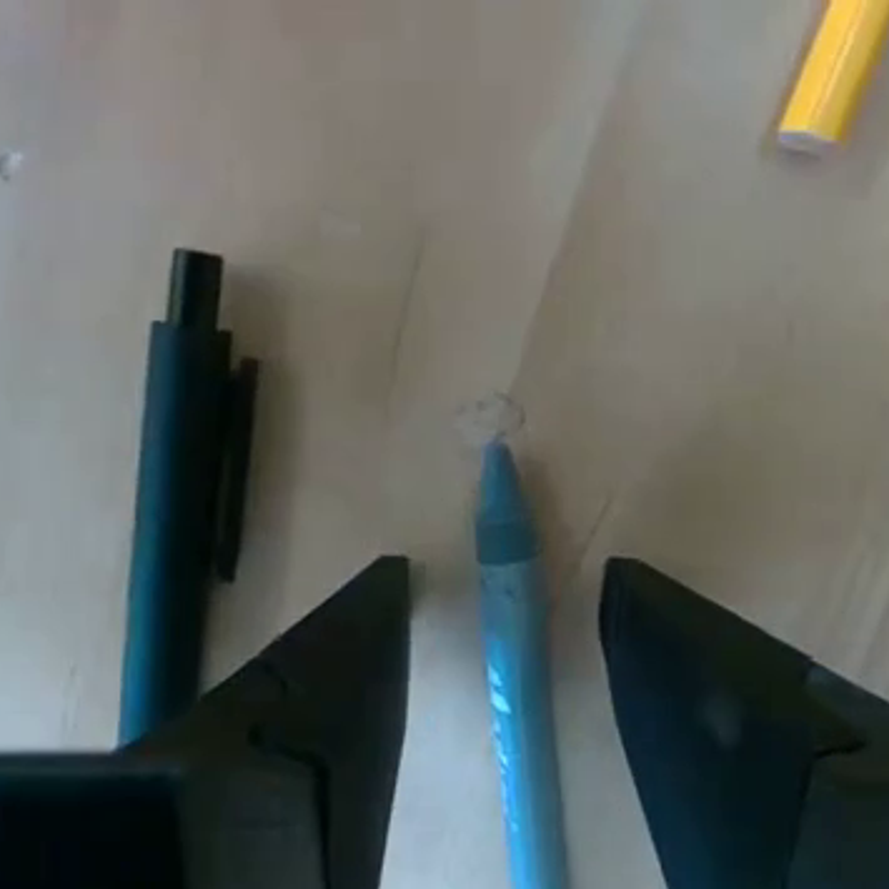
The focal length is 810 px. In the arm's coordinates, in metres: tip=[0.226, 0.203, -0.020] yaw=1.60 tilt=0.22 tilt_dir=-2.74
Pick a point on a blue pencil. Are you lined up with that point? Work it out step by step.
Blue pencil: at (514, 657)
Spot straight below the gripper: (521, 599)
Error right in the image ≈ 0.000 m
Error up in the image ≈ -0.005 m
Image right, in the arm's axes = (cos(yaw), sin(yaw)) = (cos(1.60), sin(1.60)) = (-0.029, 1.000)
Image up, in the arm's axes = (-sin(yaw), cos(yaw)) = (-1.000, -0.029)
Move = error right × image right + error up × image up = 0.000 × (-0.029, 1.000) + (-0.005) × (-1.000, -0.029) = (0.005, 0.000) m
Target = tip + move = (0.226, 0.203) + (0.005, 0.000) = (0.231, 0.203) m
Distance to move = √(0.005² + 0.000²) = 0.005 m
Lined up (within 0.02 m)? 0.005 < 0.02, so yes
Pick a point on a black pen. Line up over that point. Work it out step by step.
Black pen: at (174, 512)
Spot straight below the gripper: (521, 599)
Error right in the image ≈ -0.043 m
Error up in the image ≈ 0.014 m
Image right, in the arm's axes = (cos(yaw), sin(yaw)) = (cos(1.60), sin(1.60)) = (-0.029, 1.000)
Image up, in the arm's axes = (-sin(yaw), cos(yaw)) = (-1.000, -0.029)
Move = error right × image right + error up × image up = -0.043 × (-0.029, 1.000) + 0.014 × (-1.000, -0.029) = (-0.013, -0.043) m
Target = tip + move = (0.226, 0.203) + (-0.013, -0.043) = (0.213, 0.160) m
Distance to move = √((-0.013)² + (-0.043)²) = 0.045 m
Lined up to begin with (within 0.02 m)? 0.045 ≥ 0.02, so no
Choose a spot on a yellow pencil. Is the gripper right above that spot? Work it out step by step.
Yellow pencil: at (832, 71)
Spot straight below the gripper: (521, 599)
Error right in the image ≈ 0.034 m
Error up in the image ≈ 0.064 m
Image right, in the arm's axes = (cos(yaw), sin(yaw)) = (cos(1.60), sin(1.60)) = (-0.029, 1.000)
Image up, in the arm's axes = (-sin(yaw), cos(yaw)) = (-1.000, -0.029)
Move = error right × image right + error up × image up = 0.034 × (-0.029, 1.000) + 0.064 × (-1.000, -0.029) = (-0.065, 0.032) m
Target = tip + move = (0.226, 0.203) + (-0.065, 0.032) = (0.161, 0.235) m
Distance to move = √((-0.065)² + 0.032²) = 0.072 m
Lined up (within 0.02 m)? 0.072 ≥ 0.02, so no
